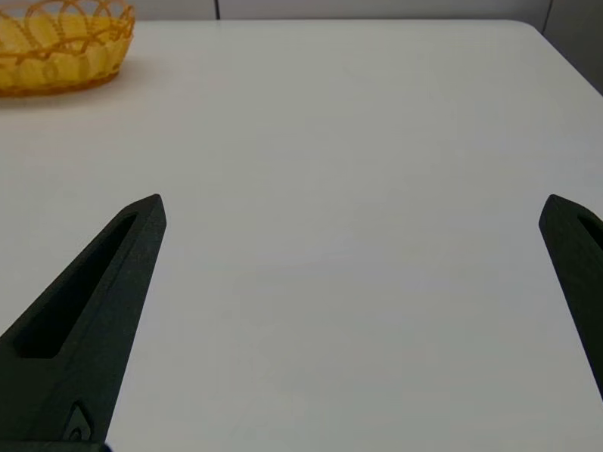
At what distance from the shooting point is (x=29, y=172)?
1.063ft

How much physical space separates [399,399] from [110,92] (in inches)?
14.34

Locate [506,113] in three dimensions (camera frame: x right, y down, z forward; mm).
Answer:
(163, -90, 386)

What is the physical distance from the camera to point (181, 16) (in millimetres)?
588

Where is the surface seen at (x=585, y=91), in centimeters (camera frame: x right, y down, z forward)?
(24.5, -11.6, 41.8)

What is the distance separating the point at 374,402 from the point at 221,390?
0.199 ft

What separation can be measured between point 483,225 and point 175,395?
0.607ft

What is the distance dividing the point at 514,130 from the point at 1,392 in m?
0.37

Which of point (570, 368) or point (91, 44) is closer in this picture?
point (570, 368)

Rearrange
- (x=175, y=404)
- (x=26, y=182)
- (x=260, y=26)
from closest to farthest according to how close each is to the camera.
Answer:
1. (x=175, y=404)
2. (x=26, y=182)
3. (x=260, y=26)

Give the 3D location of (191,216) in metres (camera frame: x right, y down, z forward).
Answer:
(-0.063, -0.005, 0.282)

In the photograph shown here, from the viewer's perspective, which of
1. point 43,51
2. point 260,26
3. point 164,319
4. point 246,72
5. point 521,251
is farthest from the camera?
point 260,26

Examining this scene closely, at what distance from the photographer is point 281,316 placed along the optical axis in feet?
0.73

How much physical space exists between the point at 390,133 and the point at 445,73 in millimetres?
135

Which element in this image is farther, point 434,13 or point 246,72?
point 434,13

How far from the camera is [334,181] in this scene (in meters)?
0.31

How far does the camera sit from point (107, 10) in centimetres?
49.0

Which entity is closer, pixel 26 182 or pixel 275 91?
pixel 26 182

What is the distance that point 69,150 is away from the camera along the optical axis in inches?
13.68

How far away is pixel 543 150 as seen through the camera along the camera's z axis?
34.1cm

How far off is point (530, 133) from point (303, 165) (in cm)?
17.4

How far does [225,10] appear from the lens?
584 mm

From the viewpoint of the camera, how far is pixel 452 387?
7.62 inches
